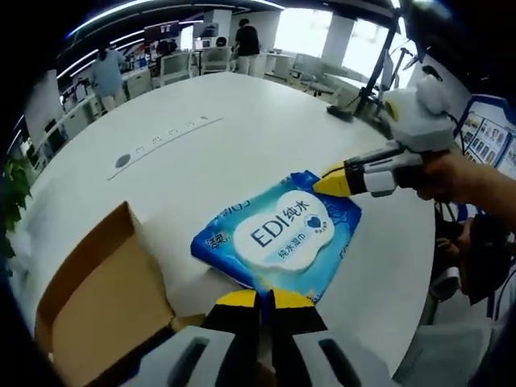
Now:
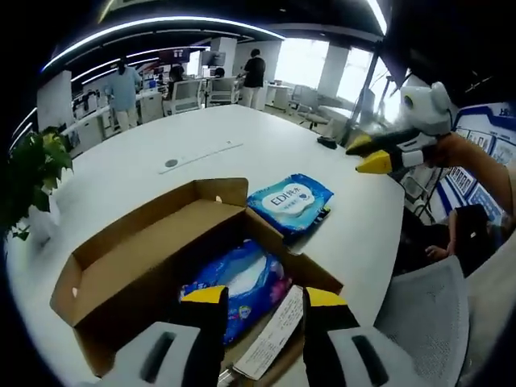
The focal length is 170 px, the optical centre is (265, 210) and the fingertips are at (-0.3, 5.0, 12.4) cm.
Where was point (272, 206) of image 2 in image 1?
[255, 251]
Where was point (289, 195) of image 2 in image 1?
[288, 220]
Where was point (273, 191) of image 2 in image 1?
[257, 209]
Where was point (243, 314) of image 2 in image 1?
out of view
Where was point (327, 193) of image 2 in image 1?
[354, 211]
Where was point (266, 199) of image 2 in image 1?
[242, 230]
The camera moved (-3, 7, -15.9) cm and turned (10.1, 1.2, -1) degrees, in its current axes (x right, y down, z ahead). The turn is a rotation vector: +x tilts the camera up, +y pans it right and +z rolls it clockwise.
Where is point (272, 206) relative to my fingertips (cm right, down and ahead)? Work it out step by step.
Match in image 1: (255, 251)
Lens distortion: small
Corrected for the turn = (255, 251) rotated by (-10.1, -1.2, 1) degrees = (250, 284)
Disparity in y = 284 - 206 = 78 px
Pixels from centre = 284 - 210 = 74 px
Depth = (focal length * move down - pixels from centre * move ahead) / disparity = (170 * 7 - 74 * (-15.9)) / 78 = (1190 - (-1176.6)) / 78 = 2366.6 / 78 = 30.3 cm
Right of the camera = (x - centre x) * depth / focal length = (272 - 265) * 30.3 / 170 = 1.2 cm
Down from the camera = (y - centre y) * depth / focal length = (206 - 210) * 30.3 / 170 = -0.7 cm
From the fingertips = (right, down, depth) - fingertips = (1.2, -0.7, 30.3) - (-0.3, 5.0, 12.4) = (1.5, -5.7, 17.9) cm
Between the fingers? no
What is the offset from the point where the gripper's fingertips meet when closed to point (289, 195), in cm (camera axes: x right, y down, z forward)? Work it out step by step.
Match in image 1: (288, 220)
Lens distortion: small
Corrected for the turn = (288, 220) rotated by (-10.1, -1.2, 1) degrees = (284, 251)
Disparity in y = 251 - 195 = 56 px
Pixels from centre = 251 - 210 = 41 px
Depth = (focal length * move down - pixels from centre * move ahead) / disparity = (170 * 7 - 41 * (-15.9)) / 56 = (1190 - (-651.9)) / 56 = 1841.9 / 56 = 32.9 cm
Right of the camera = (x - centre x) * depth / focal length = (289 - 265) * 32.9 / 170 = 4.6 cm
Down from the camera = (y - centre y) * depth / focal length = (195 - 210) * 32.9 / 170 = -2.9 cm
From the fingertips = (right, down, depth) - fingertips = (4.6, -2.9, 32.9) - (-0.3, 5.0, 12.4) = (4.9, -7.9, 20.5) cm
Between the fingers? no
